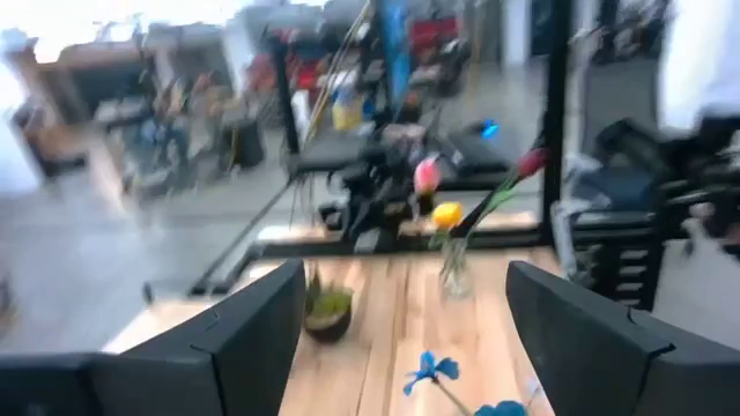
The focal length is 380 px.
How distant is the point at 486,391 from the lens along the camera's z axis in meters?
0.564

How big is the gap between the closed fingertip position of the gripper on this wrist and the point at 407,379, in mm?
546

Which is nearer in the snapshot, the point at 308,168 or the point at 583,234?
the point at 583,234

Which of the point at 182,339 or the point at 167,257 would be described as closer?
the point at 182,339

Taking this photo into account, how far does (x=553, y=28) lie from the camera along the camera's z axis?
0.623m

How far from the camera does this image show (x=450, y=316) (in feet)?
2.361

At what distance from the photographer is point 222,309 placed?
0.243ft

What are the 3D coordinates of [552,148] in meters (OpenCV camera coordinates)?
(0.348, -0.123, 0.725)

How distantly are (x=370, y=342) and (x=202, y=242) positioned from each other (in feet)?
7.163

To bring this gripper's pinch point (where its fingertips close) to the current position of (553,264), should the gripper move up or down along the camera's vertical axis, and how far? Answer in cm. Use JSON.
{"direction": "down", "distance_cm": 9.8}

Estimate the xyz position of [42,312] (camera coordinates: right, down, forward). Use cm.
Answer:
(-174.7, 53.4, 195.4)

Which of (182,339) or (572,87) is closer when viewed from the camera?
(182,339)

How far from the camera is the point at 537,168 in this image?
75.3cm

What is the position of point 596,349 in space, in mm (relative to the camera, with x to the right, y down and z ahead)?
(42, 26, 70)

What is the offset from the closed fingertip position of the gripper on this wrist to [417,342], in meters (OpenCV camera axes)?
(0.069, 0.213, 0.553)

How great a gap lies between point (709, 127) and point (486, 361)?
60.0 cm

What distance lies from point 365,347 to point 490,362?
0.211 meters

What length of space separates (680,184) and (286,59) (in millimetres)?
1027

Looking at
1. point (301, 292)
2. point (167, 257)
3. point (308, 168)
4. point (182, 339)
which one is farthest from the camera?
point (167, 257)

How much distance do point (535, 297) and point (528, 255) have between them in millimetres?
846

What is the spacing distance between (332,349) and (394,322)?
0.128m

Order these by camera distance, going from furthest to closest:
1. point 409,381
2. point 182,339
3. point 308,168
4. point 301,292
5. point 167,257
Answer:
point 167,257 → point 308,168 → point 409,381 → point 301,292 → point 182,339

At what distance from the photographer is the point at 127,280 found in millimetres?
2177

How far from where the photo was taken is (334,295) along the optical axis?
72.0cm

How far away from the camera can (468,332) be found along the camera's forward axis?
0.677m

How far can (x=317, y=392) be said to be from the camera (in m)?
0.576

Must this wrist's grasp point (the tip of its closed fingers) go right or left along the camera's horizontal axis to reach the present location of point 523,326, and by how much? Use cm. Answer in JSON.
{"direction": "right", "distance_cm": 2.8}
